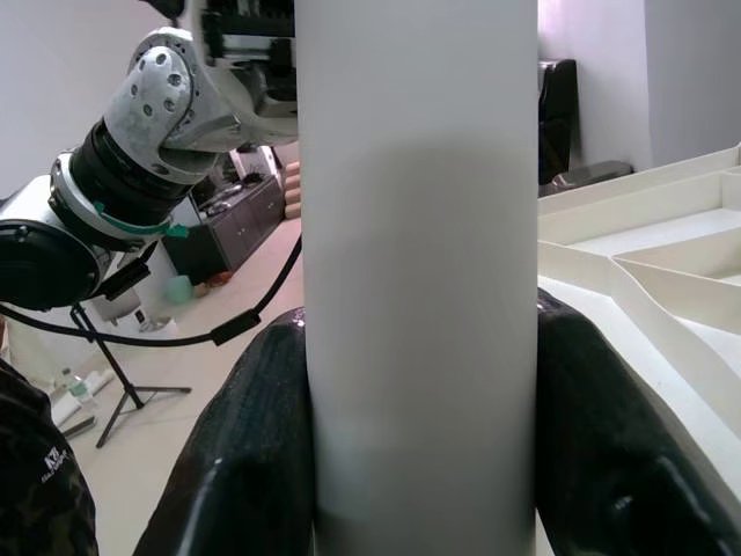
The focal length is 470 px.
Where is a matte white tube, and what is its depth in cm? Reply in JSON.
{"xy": [418, 101], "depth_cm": 5.6}
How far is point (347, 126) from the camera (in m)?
0.059
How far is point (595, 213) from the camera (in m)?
0.475
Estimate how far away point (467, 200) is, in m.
0.058
